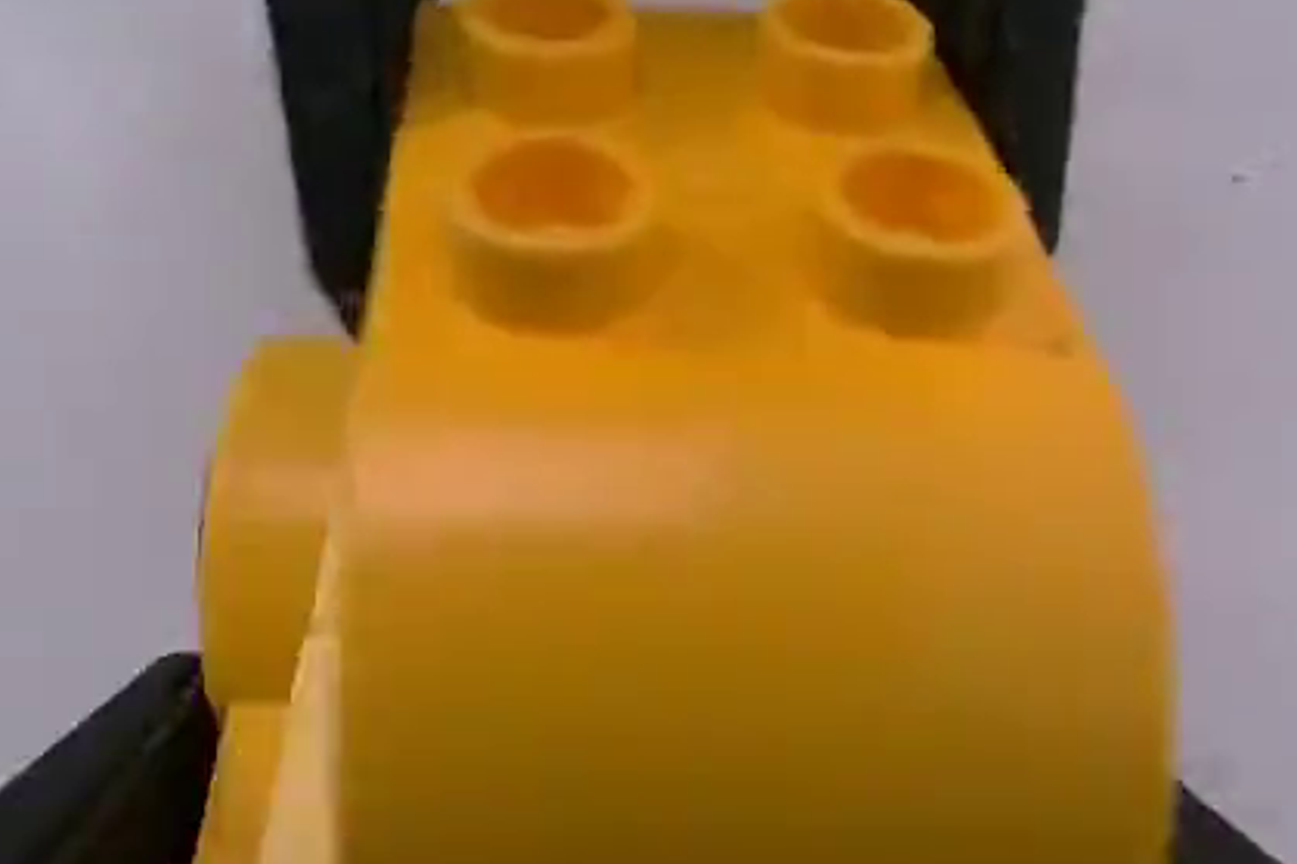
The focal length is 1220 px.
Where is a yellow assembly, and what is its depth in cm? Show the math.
Position in the image: (744, 605)
Edge pixels: (335, 487), (1149, 487)
Size in the image = 1149 - 335 = 814 px
True size ≈ 3.1 cm
Distance from the camera = focal length · true size / size in the image = 1220 · 3.1 / 814 = 4.6 cm
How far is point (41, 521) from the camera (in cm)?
12.3
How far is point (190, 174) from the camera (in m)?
0.16
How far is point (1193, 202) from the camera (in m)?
0.17
